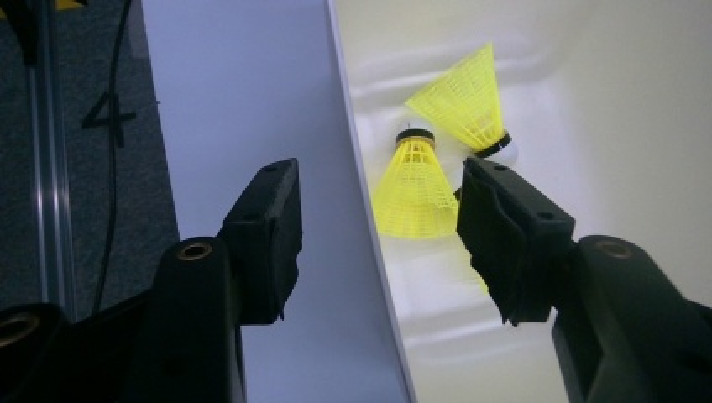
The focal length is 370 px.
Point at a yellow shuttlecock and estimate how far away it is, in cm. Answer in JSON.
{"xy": [413, 198], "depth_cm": 23.1}
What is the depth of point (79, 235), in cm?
88.8
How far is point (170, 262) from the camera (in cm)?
7.1
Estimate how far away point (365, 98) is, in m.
0.27
